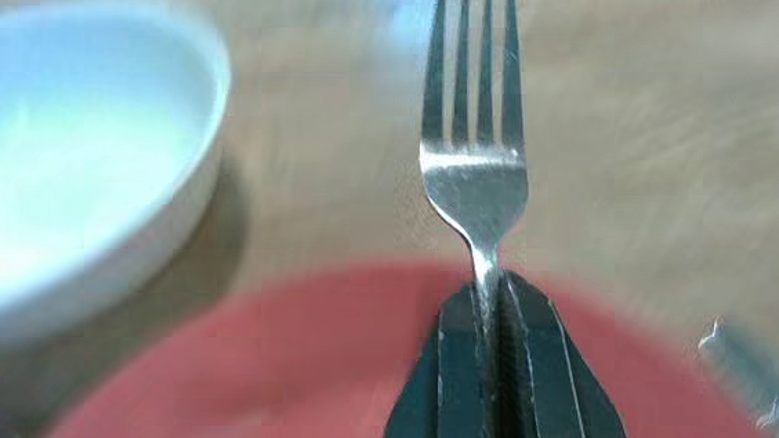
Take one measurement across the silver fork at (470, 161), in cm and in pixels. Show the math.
Actual size: about 2.3 cm
Opposite edges: (420, 161), (525, 161)
Size in pixels = 525 - 420 = 105 px
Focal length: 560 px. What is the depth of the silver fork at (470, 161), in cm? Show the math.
Distance = focal length * actual size / size in pixels = 560 * 2.3 / 105 = 12.3 cm
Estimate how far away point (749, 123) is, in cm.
23.4
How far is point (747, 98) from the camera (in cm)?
24.5
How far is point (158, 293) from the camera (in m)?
0.197
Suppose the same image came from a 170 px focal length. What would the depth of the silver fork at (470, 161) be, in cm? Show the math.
Distance = focal length * actual size / size in pixels = 170 * 2.3 / 105 = 3.7 cm
